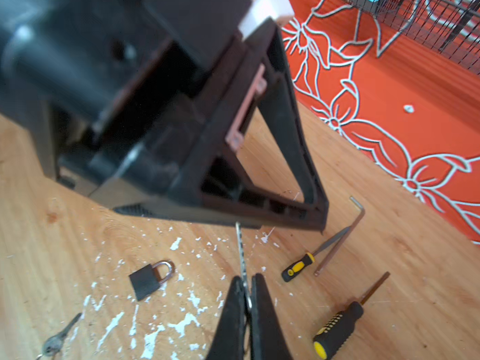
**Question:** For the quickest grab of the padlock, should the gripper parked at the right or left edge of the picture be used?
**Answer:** left

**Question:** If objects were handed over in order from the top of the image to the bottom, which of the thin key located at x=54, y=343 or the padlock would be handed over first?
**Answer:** the padlock

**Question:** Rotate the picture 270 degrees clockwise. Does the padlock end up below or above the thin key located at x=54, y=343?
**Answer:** above

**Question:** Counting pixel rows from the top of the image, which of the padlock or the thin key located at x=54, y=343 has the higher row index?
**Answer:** the thin key

